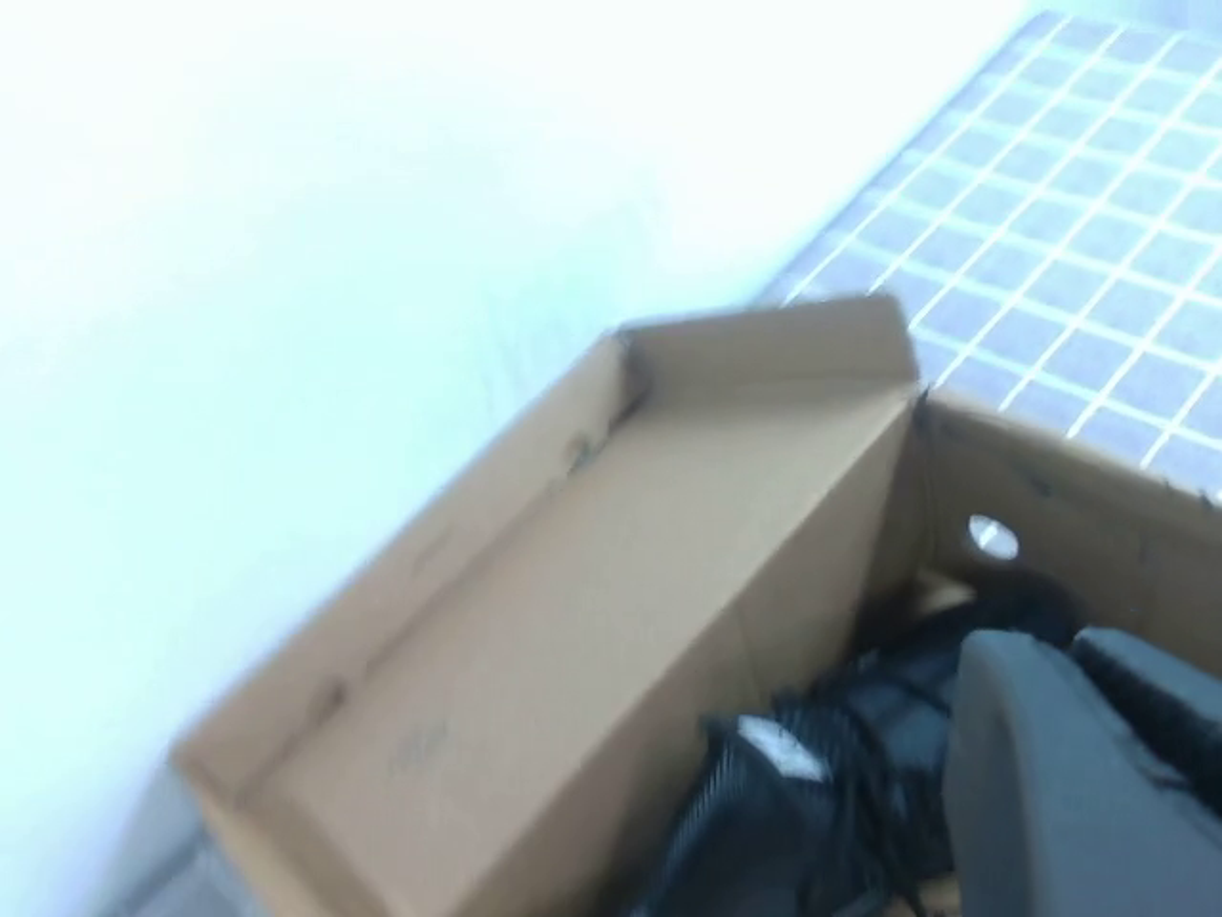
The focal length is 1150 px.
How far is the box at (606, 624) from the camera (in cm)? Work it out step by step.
Actual span: about 41.2 cm
Endpoints: (194, 786), (1068, 443)
Span in the image = sqrt((1068 - 194)^2 + (786 - 443)^2) = 939 px
Depth = focal length * actual span / span in the image = 1150 * 41.2 / 939 = 50.5 cm
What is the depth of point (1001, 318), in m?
0.69
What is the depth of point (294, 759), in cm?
55.9
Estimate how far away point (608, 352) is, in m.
0.65
